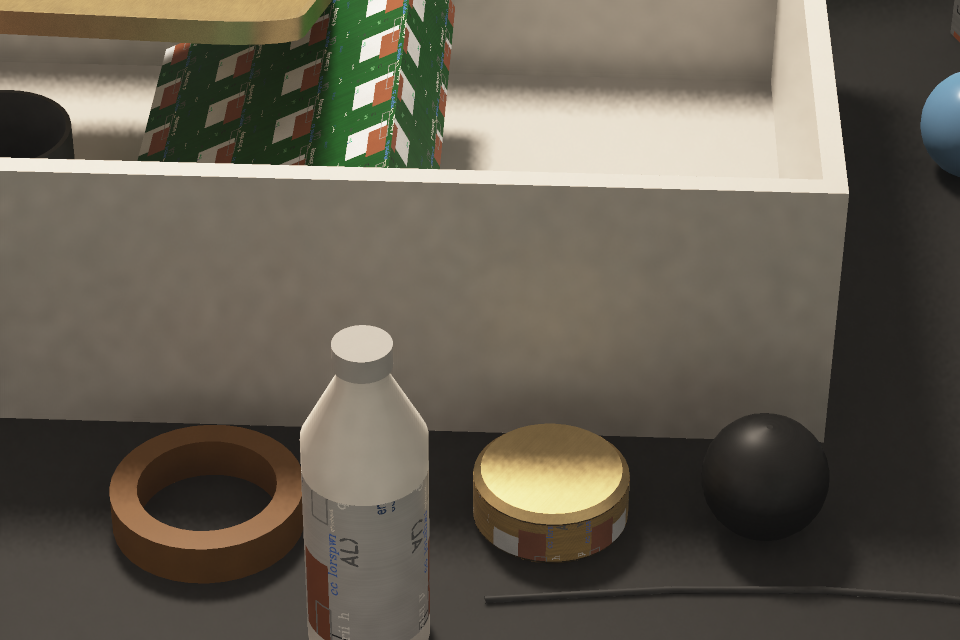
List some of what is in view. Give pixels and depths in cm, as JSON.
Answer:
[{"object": "bottle", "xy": [365, 499], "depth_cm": 134.2}]

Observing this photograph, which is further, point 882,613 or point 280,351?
point 280,351

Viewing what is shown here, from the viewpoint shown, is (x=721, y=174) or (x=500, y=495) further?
(x=721, y=174)

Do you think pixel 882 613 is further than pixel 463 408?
No

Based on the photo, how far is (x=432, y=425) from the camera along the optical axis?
1.569 meters

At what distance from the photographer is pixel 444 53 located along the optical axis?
1723 mm

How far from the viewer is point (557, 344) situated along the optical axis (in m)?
1.531

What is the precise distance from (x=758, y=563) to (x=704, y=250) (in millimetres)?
171

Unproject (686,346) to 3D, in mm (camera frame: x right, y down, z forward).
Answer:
(115, 15, 1528)

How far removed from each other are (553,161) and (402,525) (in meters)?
0.486

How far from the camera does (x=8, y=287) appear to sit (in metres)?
1.523

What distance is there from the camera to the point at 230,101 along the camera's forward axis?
5.590ft

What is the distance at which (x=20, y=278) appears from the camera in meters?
1.519

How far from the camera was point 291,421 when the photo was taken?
5.154ft

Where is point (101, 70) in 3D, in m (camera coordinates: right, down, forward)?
(-0.259, -0.171, 1.881)

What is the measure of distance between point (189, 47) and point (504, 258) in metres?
0.388

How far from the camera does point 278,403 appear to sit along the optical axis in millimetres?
1564

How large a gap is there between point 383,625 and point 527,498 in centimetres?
12.2
